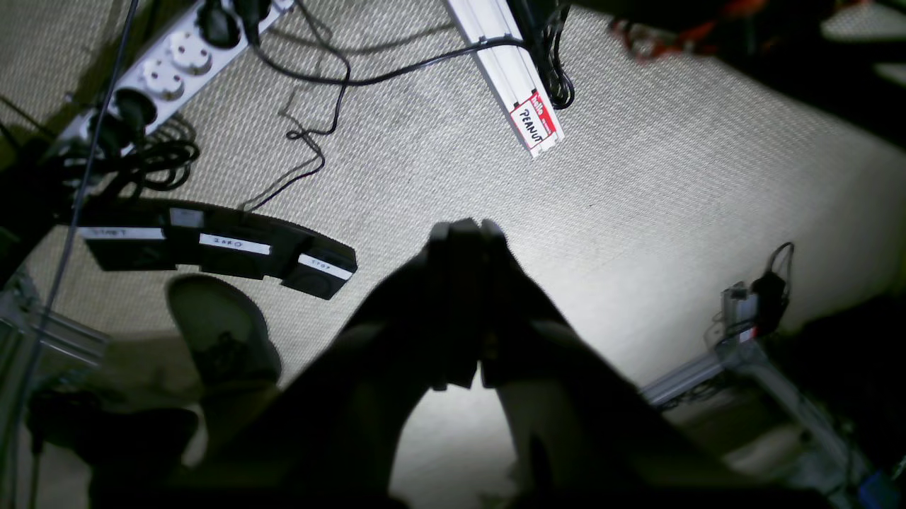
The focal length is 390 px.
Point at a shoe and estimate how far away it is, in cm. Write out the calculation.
Location: (218, 317)
Edge pixels: (198, 275), (247, 380)
Apparent span = sqrt((247 - 198)^2 + (380 - 275)^2) = 116 px
Actual span: about 23.7 cm
Distance = focal length * actual span / apparent span = 390 * 23.7 / 116 = 79.7 cm
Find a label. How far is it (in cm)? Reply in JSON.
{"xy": [215, 241], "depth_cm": 64.4}
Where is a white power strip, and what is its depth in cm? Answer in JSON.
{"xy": [511, 69], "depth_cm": 57.6}
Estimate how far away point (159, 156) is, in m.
0.575
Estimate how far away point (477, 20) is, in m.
0.515
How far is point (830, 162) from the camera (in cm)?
90.7
